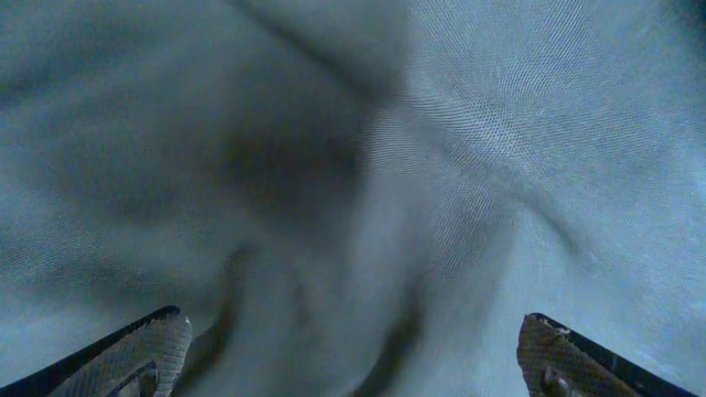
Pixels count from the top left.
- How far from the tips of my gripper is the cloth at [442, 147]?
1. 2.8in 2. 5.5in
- 1
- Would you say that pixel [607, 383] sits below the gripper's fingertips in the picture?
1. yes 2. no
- 1
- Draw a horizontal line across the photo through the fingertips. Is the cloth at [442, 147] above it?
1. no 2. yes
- 2
